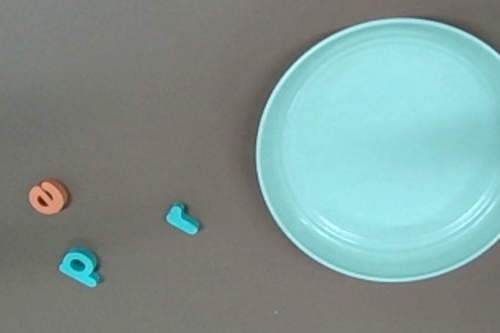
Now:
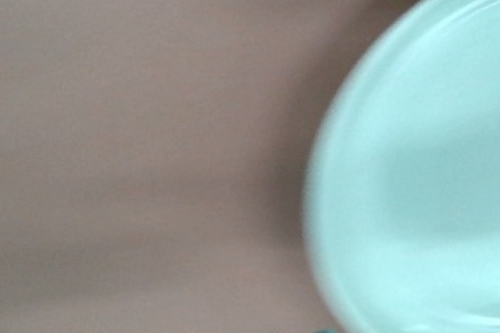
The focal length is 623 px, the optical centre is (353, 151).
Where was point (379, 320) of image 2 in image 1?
[300, 233]
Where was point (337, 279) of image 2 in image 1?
[271, 205]
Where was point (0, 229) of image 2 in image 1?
[101, 182]
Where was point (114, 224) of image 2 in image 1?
[159, 180]
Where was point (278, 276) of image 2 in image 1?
[248, 211]
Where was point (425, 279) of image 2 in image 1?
[330, 213]
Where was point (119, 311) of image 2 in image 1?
[162, 231]
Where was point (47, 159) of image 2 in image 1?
[124, 144]
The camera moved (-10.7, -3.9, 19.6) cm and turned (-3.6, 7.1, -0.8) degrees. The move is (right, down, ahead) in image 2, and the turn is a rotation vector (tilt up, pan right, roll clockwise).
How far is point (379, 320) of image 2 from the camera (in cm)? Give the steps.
Same point in image 1: (300, 233)
Lens distortion: small
Without the rotation = (300, 233) rotated by (3.6, -7.1, 0.8) degrees = (221, 193)
Parallax in x = 221 - 379 = -158 px
Pixels from centre = 221 - 353 = -132 px
Depth = (focal length · move right - pixels from centre · move ahead) / parallax = (623 · (-10.7) - (-132) · 19.6) / (-158) = (-6666.1 - (-2587.2)) / (-158) = -4078.9 / (-158) = 25.8 cm
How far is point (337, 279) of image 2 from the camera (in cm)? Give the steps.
Same point in image 1: (271, 205)
Lens distortion: small
Without the rotation = (271, 205) rotated by (3.6, -7.1, 0.8) degrees = (191, 165)
Parallax in x = 191 - 337 = -146 px
Pixels from centre = 191 - 353 = -162 px
Depth = (focal length · move right - pixels from centre · move ahead) / parallax = (623 · (-10.7) - (-162) · 19.6) / (-146) = (-6666.1 - (-3175.2)) / (-146) = -3490.9 / (-146) = 23.9 cm
